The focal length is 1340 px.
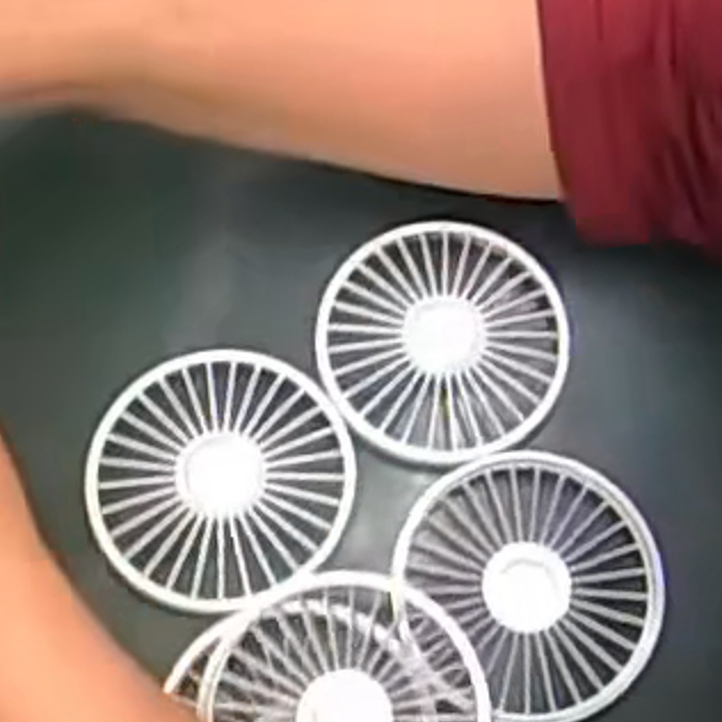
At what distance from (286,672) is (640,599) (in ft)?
0.396

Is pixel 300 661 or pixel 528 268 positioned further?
pixel 528 268

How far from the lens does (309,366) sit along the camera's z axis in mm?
464

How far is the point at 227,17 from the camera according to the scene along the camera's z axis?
0.403 m

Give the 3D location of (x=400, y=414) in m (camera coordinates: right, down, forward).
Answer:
(0.014, 0.018, 0.461)

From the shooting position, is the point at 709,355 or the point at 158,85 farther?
the point at 709,355

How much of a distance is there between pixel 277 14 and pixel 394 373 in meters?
0.128

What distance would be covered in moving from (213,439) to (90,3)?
14.7 cm

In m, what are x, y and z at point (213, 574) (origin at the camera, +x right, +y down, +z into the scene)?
(-0.048, 0.070, 0.441)

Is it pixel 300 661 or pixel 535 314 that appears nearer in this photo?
pixel 300 661

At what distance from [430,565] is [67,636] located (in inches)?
5.37

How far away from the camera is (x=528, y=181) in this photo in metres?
0.463

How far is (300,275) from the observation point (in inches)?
18.99

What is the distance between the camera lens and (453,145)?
17.66 inches

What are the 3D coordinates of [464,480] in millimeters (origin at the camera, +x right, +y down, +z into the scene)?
(36, 41, 456)

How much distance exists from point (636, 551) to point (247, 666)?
0.135 metres

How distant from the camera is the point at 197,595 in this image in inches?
17.28

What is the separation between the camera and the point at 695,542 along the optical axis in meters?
0.479

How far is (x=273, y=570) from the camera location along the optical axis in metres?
0.441

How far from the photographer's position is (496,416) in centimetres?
46.2

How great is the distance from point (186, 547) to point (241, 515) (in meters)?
0.020
